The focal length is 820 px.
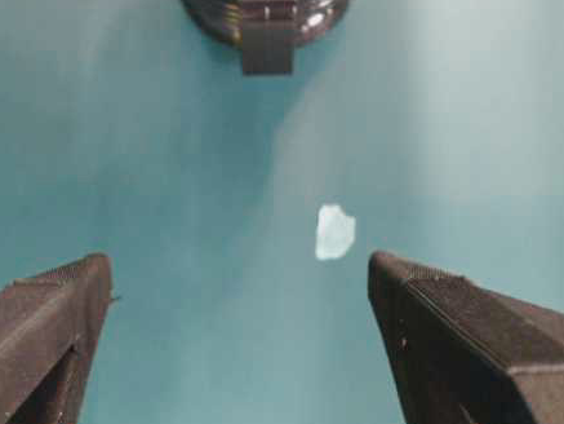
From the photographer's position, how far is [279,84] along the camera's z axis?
285 millimetres

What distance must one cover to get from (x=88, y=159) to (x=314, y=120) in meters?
0.078

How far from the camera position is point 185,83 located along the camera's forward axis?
0.285 m

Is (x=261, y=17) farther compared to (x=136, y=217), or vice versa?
(x=136, y=217)

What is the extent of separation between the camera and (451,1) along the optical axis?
0.974 feet

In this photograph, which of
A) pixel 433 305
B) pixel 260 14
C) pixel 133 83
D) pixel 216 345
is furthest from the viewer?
pixel 133 83

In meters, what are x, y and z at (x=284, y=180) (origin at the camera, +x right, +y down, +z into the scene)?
(0.001, -0.011, 0.274)

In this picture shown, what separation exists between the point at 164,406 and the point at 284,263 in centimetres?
5.9

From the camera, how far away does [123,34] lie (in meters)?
0.291

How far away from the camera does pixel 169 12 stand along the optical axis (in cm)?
29.4

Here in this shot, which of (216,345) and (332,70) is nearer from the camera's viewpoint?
(216,345)

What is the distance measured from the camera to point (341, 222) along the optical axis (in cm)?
27.0

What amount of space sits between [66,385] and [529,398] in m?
0.077

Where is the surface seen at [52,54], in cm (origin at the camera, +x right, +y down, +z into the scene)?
(-8.1, -5.5, 28.7)

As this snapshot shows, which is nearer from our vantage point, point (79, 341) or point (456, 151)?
point (79, 341)

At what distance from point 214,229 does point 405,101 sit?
0.079 m

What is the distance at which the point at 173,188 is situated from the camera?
0.894 feet

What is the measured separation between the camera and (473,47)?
291 millimetres

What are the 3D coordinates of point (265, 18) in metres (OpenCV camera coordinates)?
(-0.005, -0.052, 0.222)

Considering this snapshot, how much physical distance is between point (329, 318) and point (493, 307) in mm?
150

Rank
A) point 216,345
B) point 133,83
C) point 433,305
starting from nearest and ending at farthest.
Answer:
point 433,305
point 216,345
point 133,83

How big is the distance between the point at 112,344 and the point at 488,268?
122mm

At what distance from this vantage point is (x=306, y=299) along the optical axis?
0.857 ft
